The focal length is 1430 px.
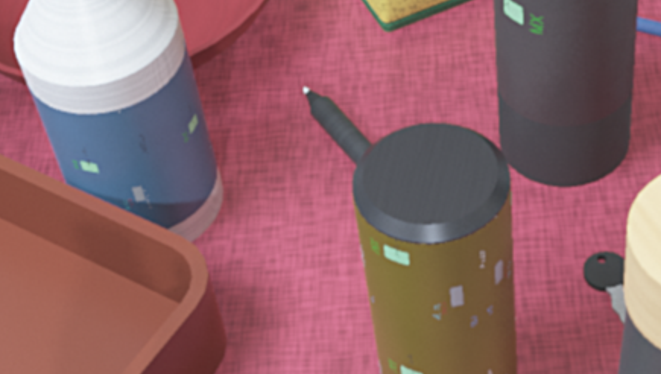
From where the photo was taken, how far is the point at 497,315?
50.1cm

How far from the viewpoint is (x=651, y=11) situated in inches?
27.70

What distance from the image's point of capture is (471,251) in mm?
465

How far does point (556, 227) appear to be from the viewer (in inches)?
24.45

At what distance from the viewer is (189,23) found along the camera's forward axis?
0.730 m

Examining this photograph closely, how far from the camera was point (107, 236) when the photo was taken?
607mm
